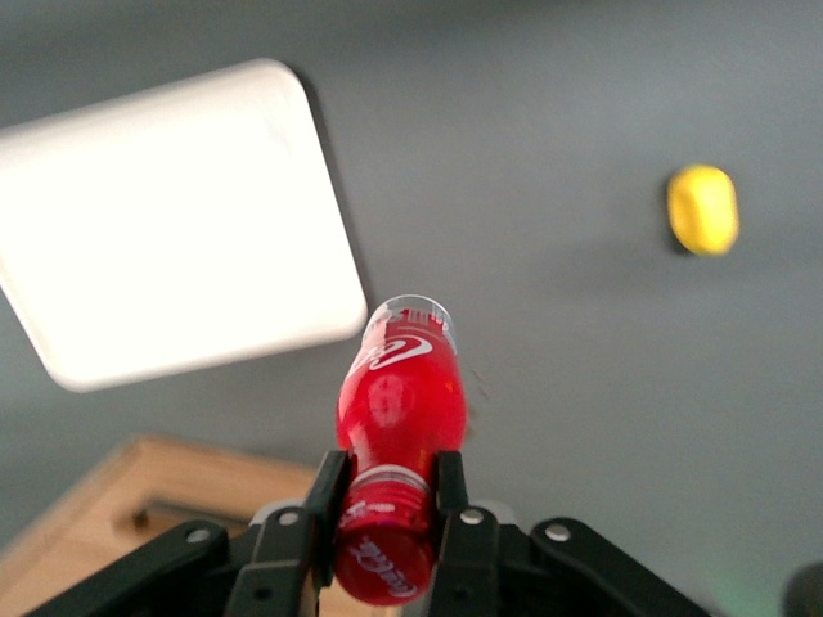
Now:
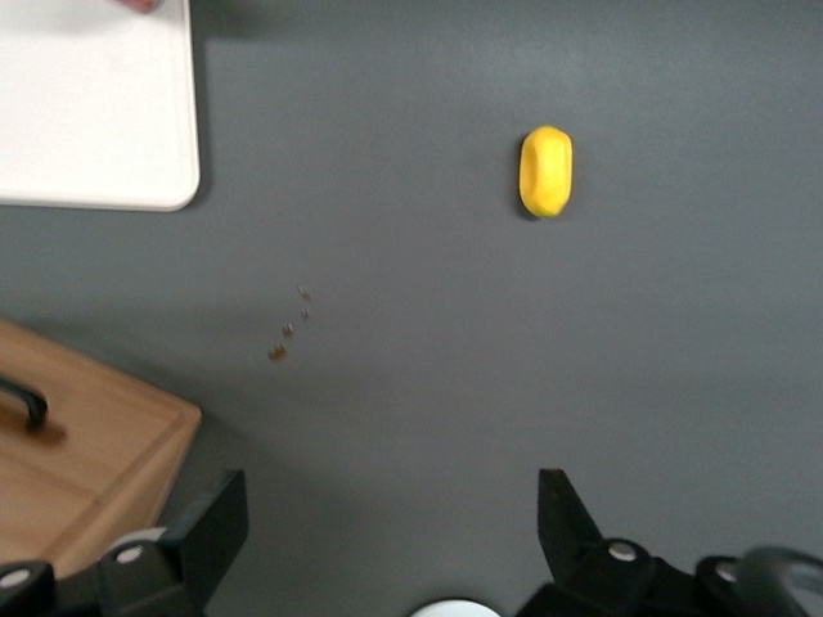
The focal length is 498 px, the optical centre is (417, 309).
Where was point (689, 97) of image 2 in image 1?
out of view
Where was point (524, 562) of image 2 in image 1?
[741, 567]
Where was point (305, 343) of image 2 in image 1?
[488, 417]
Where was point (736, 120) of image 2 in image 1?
out of view
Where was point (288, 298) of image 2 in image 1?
[465, 382]
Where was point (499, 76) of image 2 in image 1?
[631, 126]
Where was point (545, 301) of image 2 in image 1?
[719, 325]
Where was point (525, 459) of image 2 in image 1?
[724, 474]
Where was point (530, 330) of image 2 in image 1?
[708, 356]
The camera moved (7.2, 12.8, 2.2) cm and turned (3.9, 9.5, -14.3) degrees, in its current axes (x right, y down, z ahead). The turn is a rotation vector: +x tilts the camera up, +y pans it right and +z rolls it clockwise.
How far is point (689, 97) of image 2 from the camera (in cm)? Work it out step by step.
Same point in image 1: out of view, so can't triangulate
Depth ≈ 47.5 cm
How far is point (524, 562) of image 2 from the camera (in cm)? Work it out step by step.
Same point in image 1: (741, 567)
Lens distortion: small
With the camera's turn undone = (741, 567) rotated by (-3.9, -9.5, 14.3) degrees = (573, 650)
Disparity in y = 650 - 562 = 88 px
Pixels from centre = 650 - 309 = 341 px
Depth = (focal length * move down - pixels from centre * move ahead) / disparity = (498 * 12.8 - 341 * 2.2) / 88 = (6374.4 - 750.2) / 88 = 5624.2 / 88 = 63.9 cm
